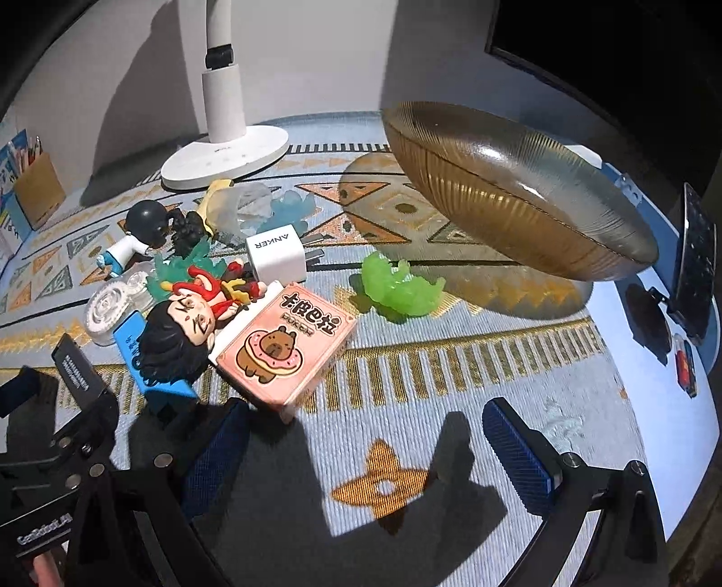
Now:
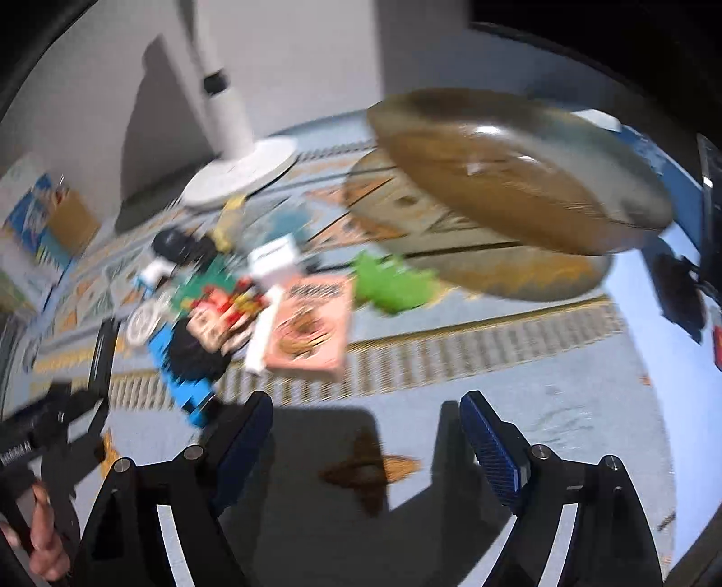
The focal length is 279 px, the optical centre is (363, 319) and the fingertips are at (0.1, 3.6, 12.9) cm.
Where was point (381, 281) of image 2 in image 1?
[392, 286]
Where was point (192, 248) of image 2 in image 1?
[174, 225]
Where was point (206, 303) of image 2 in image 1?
[190, 288]
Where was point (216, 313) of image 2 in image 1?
[202, 300]
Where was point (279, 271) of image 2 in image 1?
[282, 262]
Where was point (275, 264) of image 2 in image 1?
[278, 255]
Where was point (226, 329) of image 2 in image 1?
[213, 319]
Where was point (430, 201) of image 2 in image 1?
[428, 212]
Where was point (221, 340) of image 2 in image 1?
[207, 331]
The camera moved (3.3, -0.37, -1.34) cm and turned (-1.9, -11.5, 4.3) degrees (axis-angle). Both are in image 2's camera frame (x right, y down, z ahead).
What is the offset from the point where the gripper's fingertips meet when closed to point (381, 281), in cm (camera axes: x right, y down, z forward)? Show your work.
Same point in image 1: (392, 286)
Lens distortion: small
Without the rotation = (392, 286) rotated by (1.9, 11.5, -4.3) degrees = (448, 271)
Shift in x = 448 - 381 = 67 px
Pixels from centre = 448 - 363 = 85 px
Depth = (focal length * move right - pixels from centre * move ahead) / shift = (279 * 3.3 - 85 * (-1.34)) / 67 = (920.7 - (-113.9)) / 67 = 1034.6 / 67 = 15.4 cm
Right of the camera = (x - centre x) * depth / focal length = (381 - 363) * 15.4 / 279 = 1.0 cm
Down from the camera = (y - centre y) * depth / focal length = (281 - 319) * 15.4 / 279 = -2.1 cm
Offset = (right, down, depth) - fingertips = (1.0, -2.1, 15.4) - (0.1, 3.6, 12.9) = (0.9, -5.7, 2.5) cm
Would closing now pinch that exact spot? no
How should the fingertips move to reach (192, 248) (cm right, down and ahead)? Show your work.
Same point in image 1: (174, 225)
Lens distortion: too large to triangulate
Depth by eye: about 18.1 cm
Right of the camera: about -13.2 cm
Down from the camera: about -5.6 cm
Offset = (right, down, depth) - fingertips = (-13.2, -5.6, 18.1) - (0.1, 3.6, 12.9) = (-13.3, -9.2, 5.2) cm
Would closing now pinch that exact spot? no
